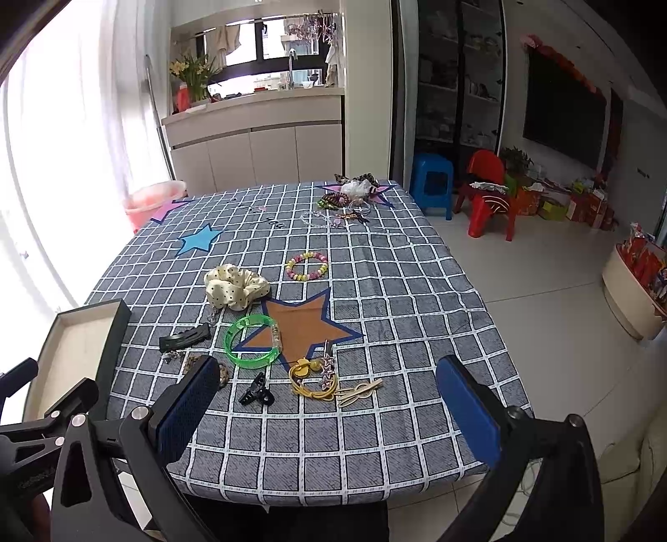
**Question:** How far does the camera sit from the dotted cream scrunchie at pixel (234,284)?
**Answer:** 32.4 centimetres

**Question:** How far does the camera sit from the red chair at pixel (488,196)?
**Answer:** 133.8 centimetres

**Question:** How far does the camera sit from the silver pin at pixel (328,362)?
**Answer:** 28.9 centimetres

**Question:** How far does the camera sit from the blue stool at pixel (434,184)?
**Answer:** 156.3 centimetres

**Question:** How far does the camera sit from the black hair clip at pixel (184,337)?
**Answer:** 31.2 centimetres

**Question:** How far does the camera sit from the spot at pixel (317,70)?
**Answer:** 150.1 centimetres

